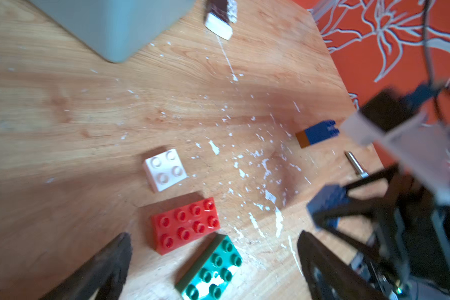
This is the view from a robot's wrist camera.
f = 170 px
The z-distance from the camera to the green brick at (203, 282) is 0.16 m.
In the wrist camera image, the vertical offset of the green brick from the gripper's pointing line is 0.09 m down.
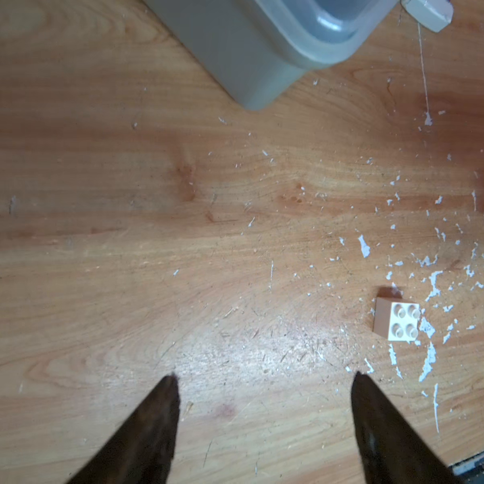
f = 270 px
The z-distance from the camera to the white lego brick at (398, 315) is 0.25 m.
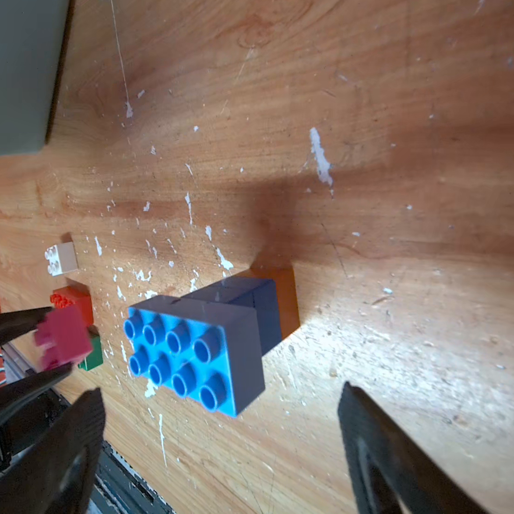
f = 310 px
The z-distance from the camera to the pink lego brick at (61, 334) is 0.19 m.
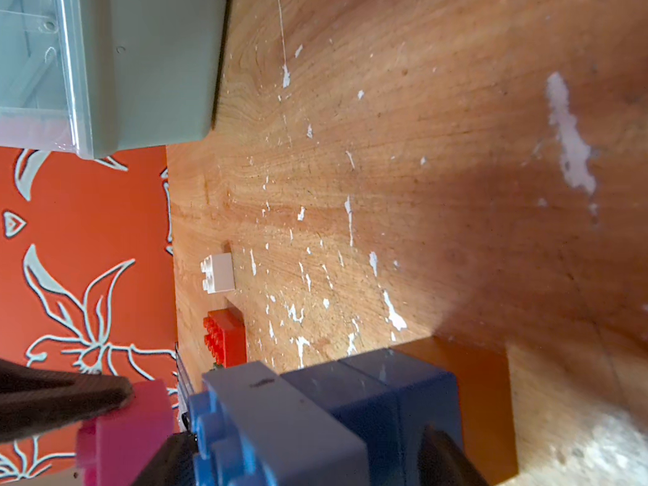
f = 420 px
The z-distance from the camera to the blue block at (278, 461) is 0.08 m.
